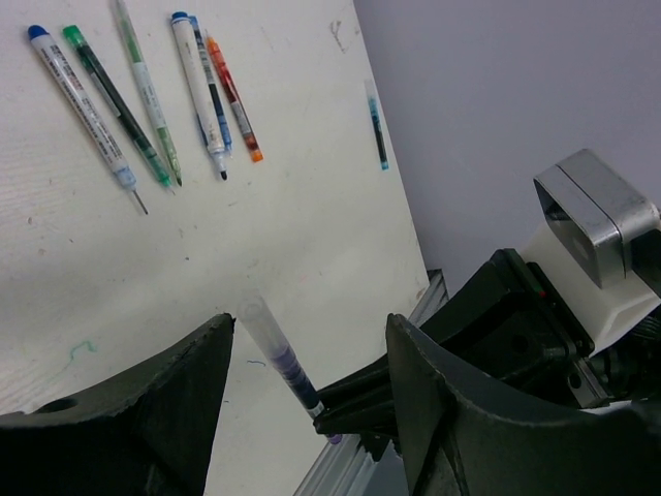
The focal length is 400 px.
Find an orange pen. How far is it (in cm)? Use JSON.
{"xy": [212, 47], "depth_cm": 35.5}
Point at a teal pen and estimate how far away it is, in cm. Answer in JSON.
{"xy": [148, 93], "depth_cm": 29.5}
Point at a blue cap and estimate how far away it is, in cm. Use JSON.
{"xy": [35, 31], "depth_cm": 23.6}
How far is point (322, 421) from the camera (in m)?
0.203
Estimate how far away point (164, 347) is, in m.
0.289
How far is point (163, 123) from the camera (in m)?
0.302
